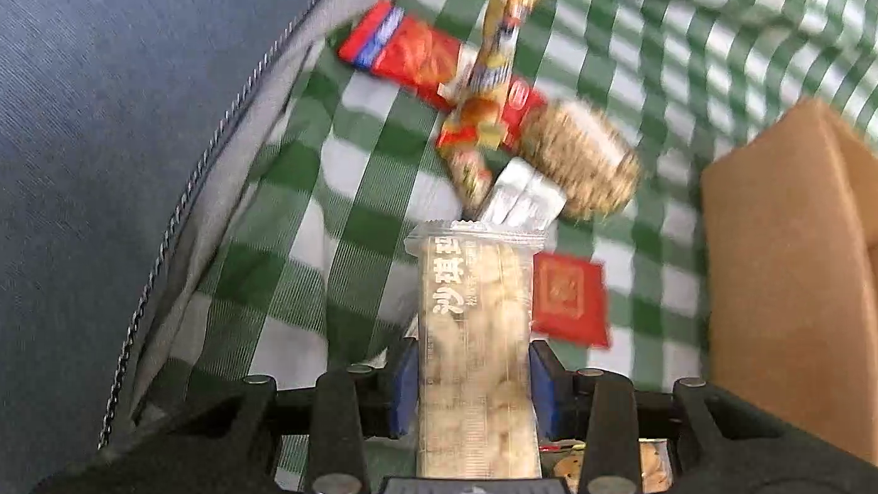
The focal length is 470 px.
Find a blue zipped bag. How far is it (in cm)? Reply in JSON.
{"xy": [143, 70], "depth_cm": 11.0}
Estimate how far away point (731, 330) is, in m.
0.288
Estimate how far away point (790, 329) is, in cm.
23.7
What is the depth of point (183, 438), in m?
0.064
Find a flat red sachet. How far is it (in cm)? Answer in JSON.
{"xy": [570, 299], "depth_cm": 26.0}
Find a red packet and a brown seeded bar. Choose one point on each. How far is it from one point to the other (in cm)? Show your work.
Red packet: at (420, 57), depth ≈ 28.7 cm
Brown seeded bar: at (583, 164), depth ≈ 28.6 cm
Gap across the image ≈ 12.6 cm
Depth gap = 28.7 - 28.6 = 0.1 cm
Straight-line distance = √(gap across the image² + depth gap²) = √(12.6² + 0.1²) = 12.6 cm
